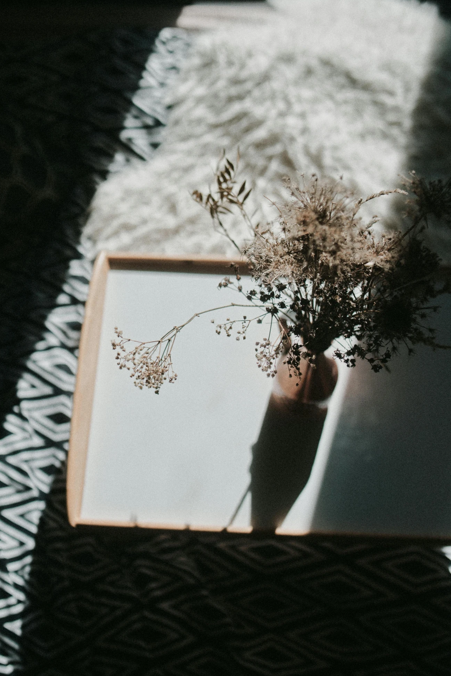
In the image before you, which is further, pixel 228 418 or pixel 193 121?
pixel 193 121

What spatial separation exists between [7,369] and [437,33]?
159cm

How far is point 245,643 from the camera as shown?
1.00m

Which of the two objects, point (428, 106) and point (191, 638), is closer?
point (191, 638)

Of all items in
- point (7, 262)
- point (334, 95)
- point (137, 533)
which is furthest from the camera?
point (334, 95)

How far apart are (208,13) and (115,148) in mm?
876

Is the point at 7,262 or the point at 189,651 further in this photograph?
the point at 7,262

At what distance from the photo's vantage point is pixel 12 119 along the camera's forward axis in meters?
1.45

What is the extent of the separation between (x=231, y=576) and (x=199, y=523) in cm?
15

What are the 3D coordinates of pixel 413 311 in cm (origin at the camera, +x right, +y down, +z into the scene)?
(23, -3, 73)

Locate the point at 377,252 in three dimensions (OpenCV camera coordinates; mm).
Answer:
(181, -102, 720)

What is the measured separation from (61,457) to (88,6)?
1.85m

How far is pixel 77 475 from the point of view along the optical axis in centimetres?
100

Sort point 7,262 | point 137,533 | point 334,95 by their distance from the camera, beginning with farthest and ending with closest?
point 334,95 → point 7,262 → point 137,533

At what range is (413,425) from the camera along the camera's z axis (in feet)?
3.46

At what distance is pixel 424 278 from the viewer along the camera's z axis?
86 cm

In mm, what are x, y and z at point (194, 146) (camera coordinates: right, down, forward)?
(-84, -517, 1611)

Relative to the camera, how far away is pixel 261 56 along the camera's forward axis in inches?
69.3

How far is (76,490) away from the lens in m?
0.99

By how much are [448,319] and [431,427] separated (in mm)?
234

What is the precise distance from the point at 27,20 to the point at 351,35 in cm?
115

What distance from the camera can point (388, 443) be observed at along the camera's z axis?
103cm

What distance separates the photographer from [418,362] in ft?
3.69
